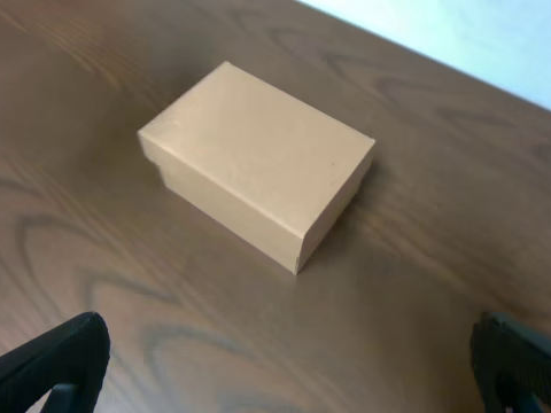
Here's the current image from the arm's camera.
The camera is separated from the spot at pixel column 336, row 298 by 0.390 m.
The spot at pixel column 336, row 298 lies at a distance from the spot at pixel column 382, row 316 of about 0.050 m.
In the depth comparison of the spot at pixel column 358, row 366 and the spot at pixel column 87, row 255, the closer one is the spot at pixel column 358, row 366.
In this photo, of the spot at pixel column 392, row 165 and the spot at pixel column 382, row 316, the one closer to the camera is the spot at pixel column 382, row 316.
